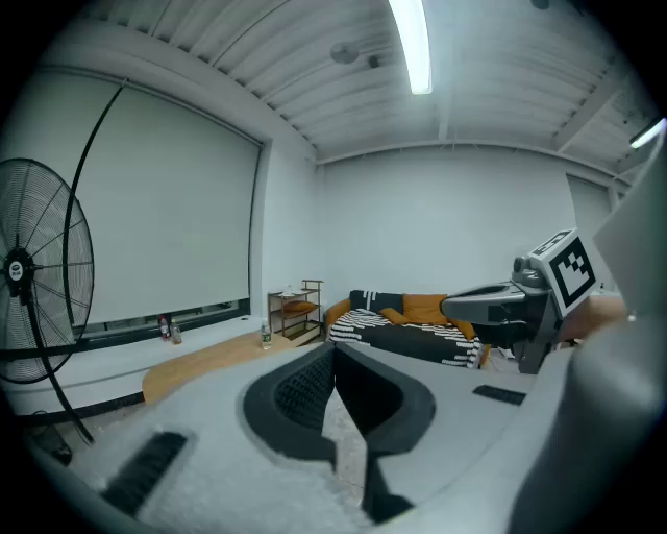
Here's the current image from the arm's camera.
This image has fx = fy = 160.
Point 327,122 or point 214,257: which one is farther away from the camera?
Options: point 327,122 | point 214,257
point 327,122
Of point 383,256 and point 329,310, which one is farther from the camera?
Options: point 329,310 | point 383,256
point 383,256
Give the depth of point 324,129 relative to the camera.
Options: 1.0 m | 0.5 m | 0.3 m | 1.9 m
1.9 m
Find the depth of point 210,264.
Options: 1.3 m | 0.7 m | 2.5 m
1.3 m
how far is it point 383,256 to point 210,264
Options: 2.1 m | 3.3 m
2.1 m
